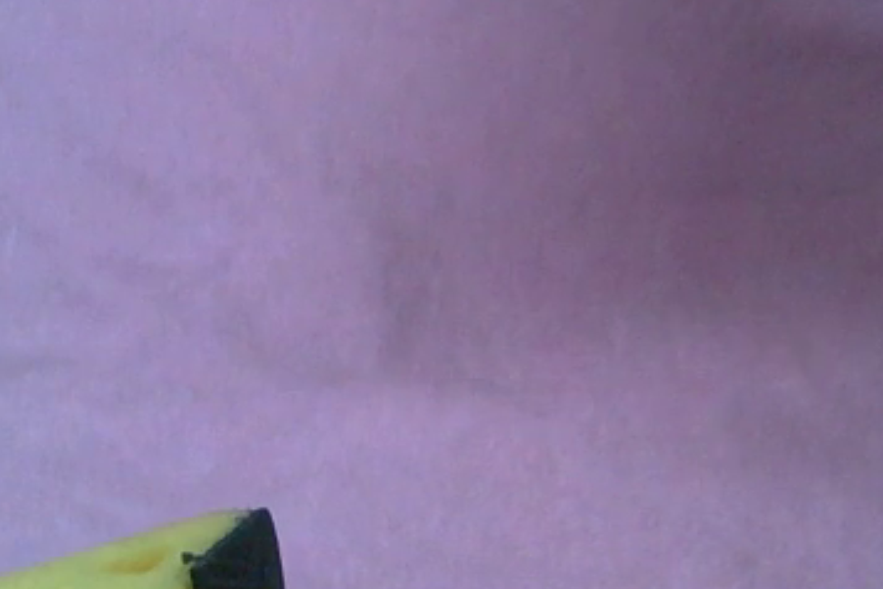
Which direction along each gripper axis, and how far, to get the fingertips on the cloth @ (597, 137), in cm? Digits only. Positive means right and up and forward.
[0, 1, 7]
